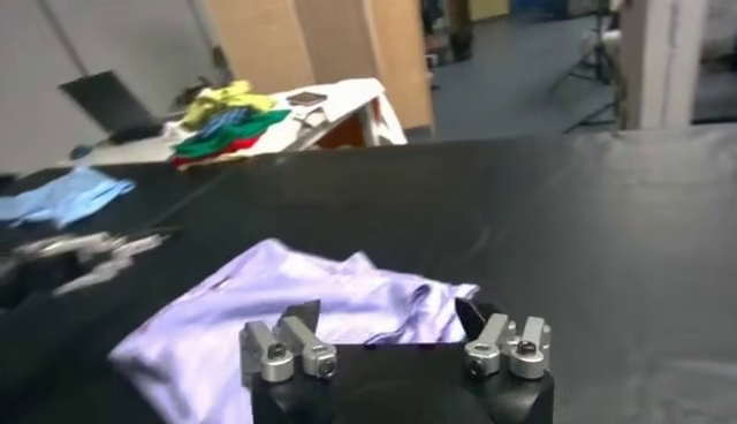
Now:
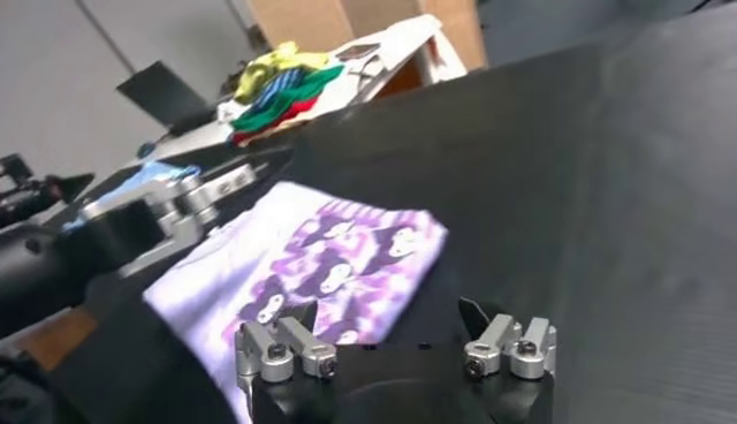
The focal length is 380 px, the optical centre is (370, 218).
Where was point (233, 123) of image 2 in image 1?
[175, 147]
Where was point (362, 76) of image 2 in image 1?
[303, 124]
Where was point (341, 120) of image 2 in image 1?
[274, 163]
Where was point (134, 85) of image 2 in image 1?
[80, 88]
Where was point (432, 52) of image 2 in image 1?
[375, 111]
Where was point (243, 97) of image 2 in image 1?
[190, 123]
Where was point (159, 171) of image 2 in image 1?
[90, 178]
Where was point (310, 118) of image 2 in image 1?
[248, 155]
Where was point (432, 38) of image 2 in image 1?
[376, 99]
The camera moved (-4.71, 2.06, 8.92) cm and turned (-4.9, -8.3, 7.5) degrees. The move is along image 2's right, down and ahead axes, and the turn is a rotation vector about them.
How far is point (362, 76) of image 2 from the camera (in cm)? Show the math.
In image 1: (303, 124)
Lens distortion: small
Corrected for the turn = (303, 124) rotated by (4.9, 8.3, -7.5) degrees = (344, 97)
Disparity in y = 97 - 76 = 21 px
Pixels from centre = 97 - 218 = -121 px
Depth = (focal length * move down - pixels from centre * move ahead) / disparity = (380 * 2.06 - (-121) * 8.92) / 21 = (782.8 - (-1079.32)) / 21 = 1862.12 / 21 = 88.7 cm
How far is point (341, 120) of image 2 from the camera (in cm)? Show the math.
In image 1: (274, 163)
Lens distortion: small
Corrected for the turn = (274, 163) rotated by (4.9, 8.3, -7.5) degrees = (321, 141)
Disparity in y = 141 - 120 = 21 px
Pixels from centre = 141 - 218 = -77 px
Depth = (focal length * move down - pixels from centre * move ahead) / disparity = (380 * 2.06 - (-77) * 8.92) / 21 = (782.8 - (-686.84)) / 21 = 1469.64 / 21 = 70.0 cm
